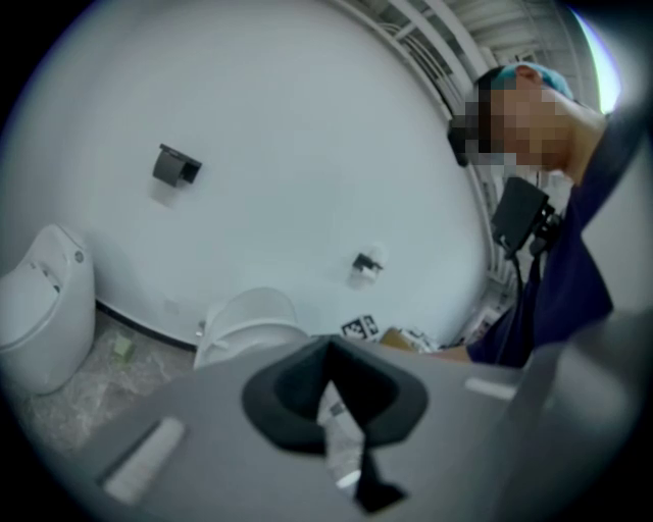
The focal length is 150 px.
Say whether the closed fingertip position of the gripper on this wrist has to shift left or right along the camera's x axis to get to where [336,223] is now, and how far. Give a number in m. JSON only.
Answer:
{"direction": "right", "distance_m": 0.043}

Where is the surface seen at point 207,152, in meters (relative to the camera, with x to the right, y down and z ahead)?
(-0.507, -0.462, 0.474)

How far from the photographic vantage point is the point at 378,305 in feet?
4.003

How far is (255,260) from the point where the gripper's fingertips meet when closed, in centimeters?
72.0

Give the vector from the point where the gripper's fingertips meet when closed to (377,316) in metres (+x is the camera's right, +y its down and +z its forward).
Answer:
(0.433, 0.442, 1.166)

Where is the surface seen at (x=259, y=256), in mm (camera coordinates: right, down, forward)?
(-335, -21, 730)

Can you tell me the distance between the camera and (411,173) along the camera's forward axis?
0.899 m

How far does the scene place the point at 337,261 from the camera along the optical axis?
915 mm

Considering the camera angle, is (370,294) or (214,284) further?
(370,294)

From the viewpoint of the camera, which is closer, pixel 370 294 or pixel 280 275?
pixel 280 275

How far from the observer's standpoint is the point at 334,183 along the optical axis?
29.15 inches

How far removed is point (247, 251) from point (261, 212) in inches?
7.86

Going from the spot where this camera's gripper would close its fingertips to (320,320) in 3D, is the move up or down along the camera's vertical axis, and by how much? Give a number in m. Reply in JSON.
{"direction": "down", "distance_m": 0.369}

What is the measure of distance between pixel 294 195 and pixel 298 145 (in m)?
0.240

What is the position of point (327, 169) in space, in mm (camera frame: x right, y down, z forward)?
(0, -454, 702)

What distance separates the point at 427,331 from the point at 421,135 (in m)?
2.461

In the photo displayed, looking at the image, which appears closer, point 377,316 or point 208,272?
point 208,272

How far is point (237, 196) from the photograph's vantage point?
23.48 inches

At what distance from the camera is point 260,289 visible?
1.754ft

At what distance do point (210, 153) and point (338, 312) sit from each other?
1171 mm

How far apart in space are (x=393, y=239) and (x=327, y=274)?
53.5 cm

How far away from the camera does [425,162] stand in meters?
0.911

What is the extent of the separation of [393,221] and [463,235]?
1286mm

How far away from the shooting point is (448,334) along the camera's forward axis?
2.786 m

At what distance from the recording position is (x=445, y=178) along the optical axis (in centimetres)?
104.7

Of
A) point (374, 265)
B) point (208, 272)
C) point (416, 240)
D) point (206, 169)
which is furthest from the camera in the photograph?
point (416, 240)

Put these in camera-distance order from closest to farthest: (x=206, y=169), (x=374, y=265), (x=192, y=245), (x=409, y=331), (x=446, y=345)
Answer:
(x=206, y=169) → (x=192, y=245) → (x=374, y=265) → (x=409, y=331) → (x=446, y=345)
